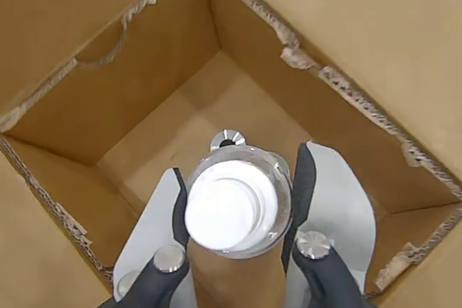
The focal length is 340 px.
Can you measure the white cap located at <234, 208> to the box located at <304, 17> in inches?
8.7
Can I get the width of the white cap located at <234, 208> in inches?
1.0
